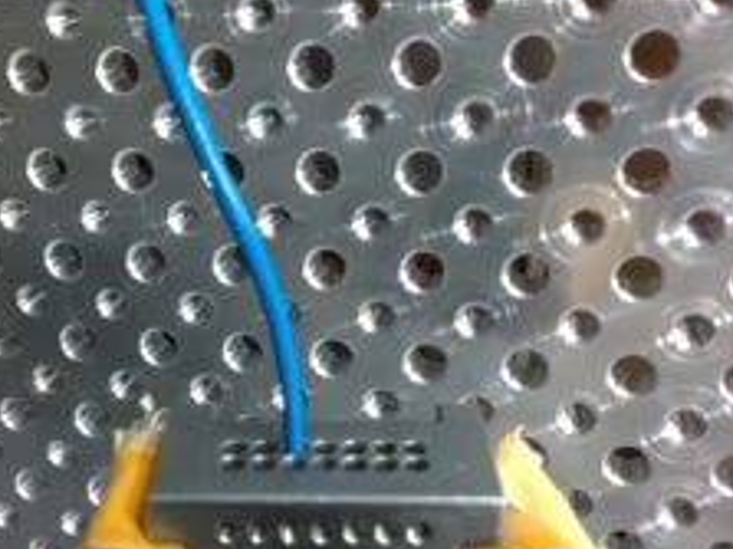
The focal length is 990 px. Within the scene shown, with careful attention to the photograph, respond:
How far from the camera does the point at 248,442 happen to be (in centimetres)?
12.3

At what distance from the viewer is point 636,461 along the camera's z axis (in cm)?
20.4

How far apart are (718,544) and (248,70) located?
13.4 cm

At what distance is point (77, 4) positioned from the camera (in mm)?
194

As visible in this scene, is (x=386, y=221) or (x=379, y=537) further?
(x=386, y=221)

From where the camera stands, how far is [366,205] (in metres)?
0.195

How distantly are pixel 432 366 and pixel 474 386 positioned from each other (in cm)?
1.0

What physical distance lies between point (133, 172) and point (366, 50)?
5.8cm

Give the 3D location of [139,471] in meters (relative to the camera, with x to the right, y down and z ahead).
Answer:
(-0.029, 0.025, 0.124)

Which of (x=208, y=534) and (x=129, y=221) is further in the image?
(x=129, y=221)

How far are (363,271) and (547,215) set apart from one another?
38 mm

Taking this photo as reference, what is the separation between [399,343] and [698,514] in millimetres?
69

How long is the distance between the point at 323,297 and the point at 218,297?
23 mm

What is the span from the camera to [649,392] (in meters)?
0.195

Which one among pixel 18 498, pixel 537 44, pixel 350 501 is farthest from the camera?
pixel 18 498

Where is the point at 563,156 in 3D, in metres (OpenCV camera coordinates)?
(0.036, -0.021, 0.183)

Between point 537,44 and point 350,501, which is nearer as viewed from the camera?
point 350,501

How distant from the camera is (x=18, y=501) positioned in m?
0.243

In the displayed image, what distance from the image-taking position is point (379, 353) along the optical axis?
20.5 cm

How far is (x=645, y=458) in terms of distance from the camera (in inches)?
7.99

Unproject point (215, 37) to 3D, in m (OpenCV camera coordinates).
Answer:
(-0.029, -0.045, 0.190)

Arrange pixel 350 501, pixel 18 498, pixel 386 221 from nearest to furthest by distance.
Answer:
pixel 350 501, pixel 386 221, pixel 18 498

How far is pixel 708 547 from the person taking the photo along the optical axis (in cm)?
20.4
